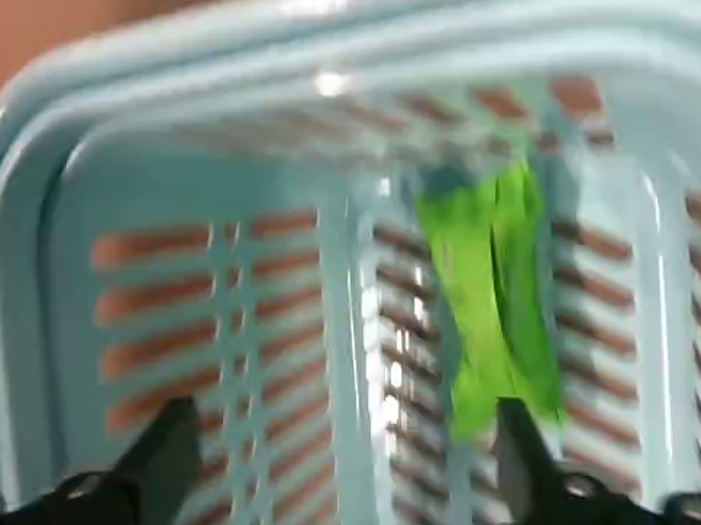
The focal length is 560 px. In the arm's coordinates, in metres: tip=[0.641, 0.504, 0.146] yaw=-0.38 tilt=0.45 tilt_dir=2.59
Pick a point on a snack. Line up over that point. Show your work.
Snack: at (496, 297)
Going straight down, the gripper lands at: (461, 327)
Error right in the image ≈ 0.017 m
Error up in the image ≈ 0.015 m
Image right, in the arm's axes = (cos(yaw), sin(yaw)) = (cos(-0.38), sin(-0.38)) = (0.929, -0.371)
Image up, in the arm's axes = (-sin(yaw), cos(yaw)) = (0.371, 0.929)
Move = error right × image right + error up × image up = 0.017 × (0.929, -0.371) + 0.015 × (0.371, 0.929) = (0.021, 0.008) m
Target = tip + move = (0.641, 0.504) + (0.021, 0.008) = (0.662, 0.512) m
Distance to move = √(0.021² + 0.008²) = 0.022 m
Lined up before moving (within 0.02 m)? 0.022 ≥ 0.02, so no
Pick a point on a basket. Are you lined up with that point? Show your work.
Basket: at (175, 94)
Going straight down, the gripper lands at: (461, 327)
Error right in the image ≈ -0.031 m
Error up in the image ≈ 0.085 m
Image right, in the arm's axes = (cos(yaw), sin(yaw)) = (cos(-0.38), sin(-0.38)) = (0.929, -0.371)
Image up, in the arm's axes = (-sin(yaw), cos(yaw)) = (0.371, 0.929)
Move = error right × image right + error up × image up = -0.031 × (0.929, -0.371) + 0.085 × (0.371, 0.929) = (0.003, 0.090) m
Target = tip + move = (0.641, 0.504) + (0.003, 0.090) = (0.644, 0.594) m
Distance to move = √(0.003² + 0.090²) = 0.090 m
Lined up (within 0.02 m)? 0.090 ≥ 0.02, so no
